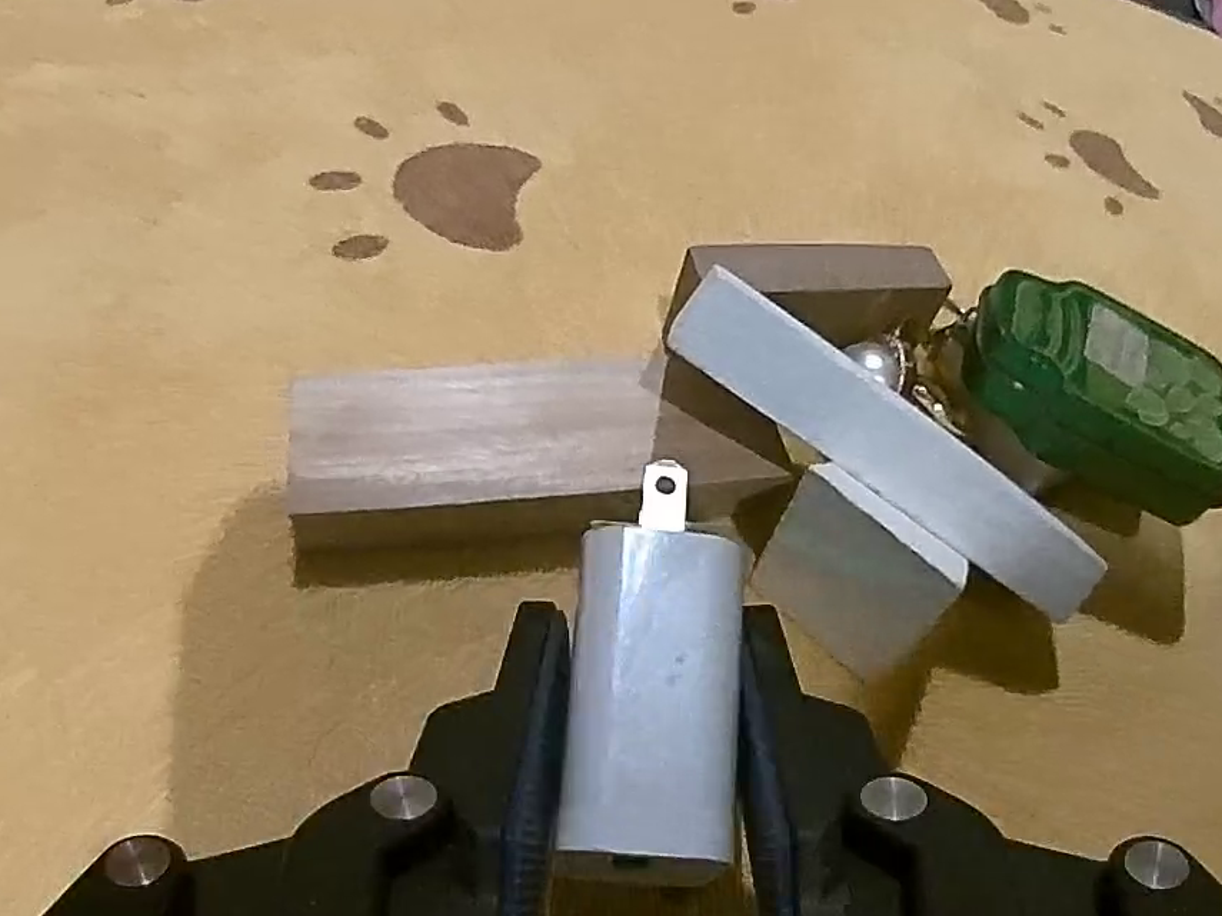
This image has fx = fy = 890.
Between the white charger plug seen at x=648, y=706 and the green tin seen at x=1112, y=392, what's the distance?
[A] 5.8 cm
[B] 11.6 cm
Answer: [B]
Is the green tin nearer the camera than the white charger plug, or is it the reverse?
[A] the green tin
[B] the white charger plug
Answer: [B]
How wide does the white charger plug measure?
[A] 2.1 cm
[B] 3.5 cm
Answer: [A]
